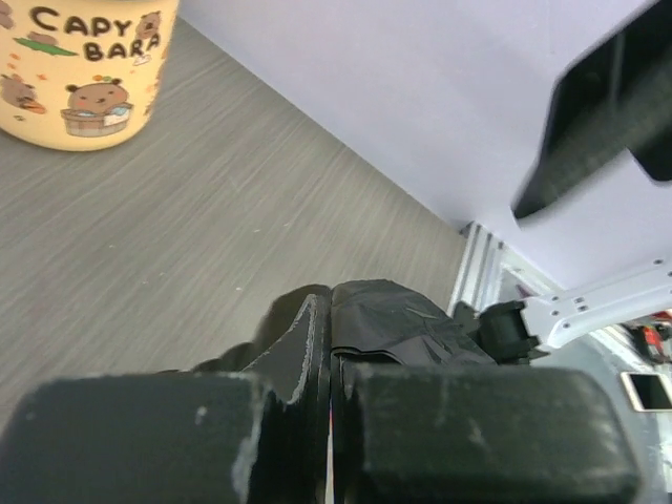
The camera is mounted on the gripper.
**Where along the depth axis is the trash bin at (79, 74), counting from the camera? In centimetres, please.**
40

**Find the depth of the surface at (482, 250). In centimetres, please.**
80

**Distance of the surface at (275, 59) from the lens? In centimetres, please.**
75

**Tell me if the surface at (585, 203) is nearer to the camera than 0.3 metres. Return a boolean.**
False

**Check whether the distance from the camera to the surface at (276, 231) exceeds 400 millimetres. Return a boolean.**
True

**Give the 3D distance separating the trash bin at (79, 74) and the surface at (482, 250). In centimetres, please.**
69

